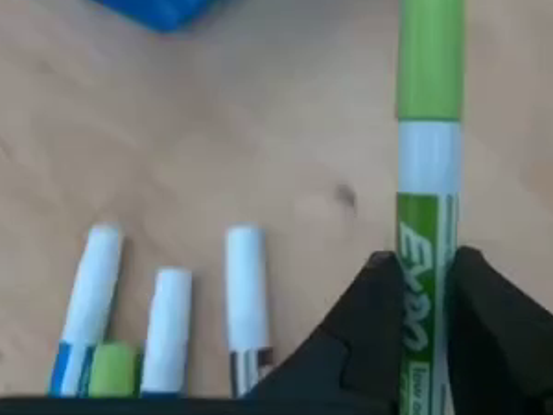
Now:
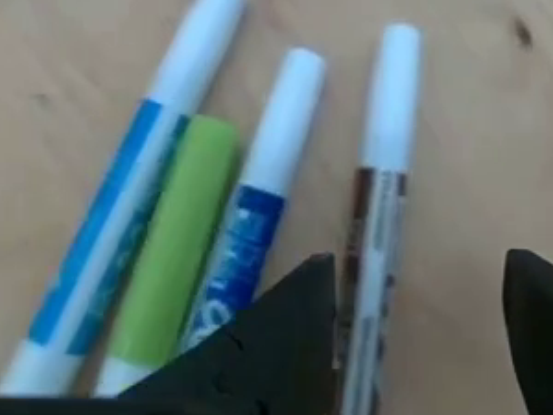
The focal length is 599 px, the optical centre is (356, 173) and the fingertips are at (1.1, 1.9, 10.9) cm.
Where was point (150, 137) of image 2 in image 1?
[68, 370]
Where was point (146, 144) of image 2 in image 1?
[66, 376]
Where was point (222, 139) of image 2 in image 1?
[121, 356]
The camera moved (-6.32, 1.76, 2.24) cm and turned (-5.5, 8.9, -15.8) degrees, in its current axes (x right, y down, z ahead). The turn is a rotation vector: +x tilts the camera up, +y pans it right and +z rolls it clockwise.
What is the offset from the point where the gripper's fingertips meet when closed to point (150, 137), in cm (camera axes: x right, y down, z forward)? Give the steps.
Same point in image 1: (68, 370)
Lens distortion: small
Without the rotation = (68, 370) rotated by (5.5, -8.9, 15.8) degrees = (-88, 220)
Disparity in x = -88 - 150 = -238 px
Pixels from centre = -88 - 356 = -444 px
Depth = (focal length * move right - pixels from centre * move ahead) / disparity = (599 * (-6.32) - (-444) * 2.24) / (-238) = (-3785.68 - (-994.56)) / (-238) = -2791.12 / (-238) = 11.7 cm
Right of the camera = (x - centre x) * depth / focal length = (150 - 356) * 11.7 / 599 = -4.0 cm
Down from the camera = (y - centre y) * depth / focal length = (137 - 173) * 11.7 / 599 = -0.7 cm
From the fingertips = (right, down, depth) - fingertips = (-4.0, -0.7, 11.7) - (1.1, 1.9, 10.9) = (-5.1, -2.6, 0.8) cm
Between the fingers? no
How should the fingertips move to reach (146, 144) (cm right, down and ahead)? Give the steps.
Same point in image 1: (66, 376)
Lens distortion: small
Without the rotation = (66, 376) rotated by (5.5, -8.9, 15.8) degrees = (-92, 226)
Disparity in x = -92 - 146 = -238 px
Pixels from centre = -92 - 356 = -448 px
Depth = (focal length * move right - pixels from centre * move ahead) / disparity = (599 * (-6.32) - (-448) * 2.24) / (-238) = (-3785.68 - (-1003.52)) / (-238) = -2782.16 / (-238) = 11.7 cm
Right of the camera = (x - centre x) * depth / focal length = (146 - 356) * 11.7 / 599 = -4.1 cm
Down from the camera = (y - centre y) * depth / focal length = (144 - 173) * 11.7 / 599 = -0.6 cm
From the fingertips = (right, down, depth) - fingertips = (-4.1, -0.6, 11.7) - (1.1, 1.9, 10.9) = (-5.2, -2.5, 0.8) cm
Between the fingers? no
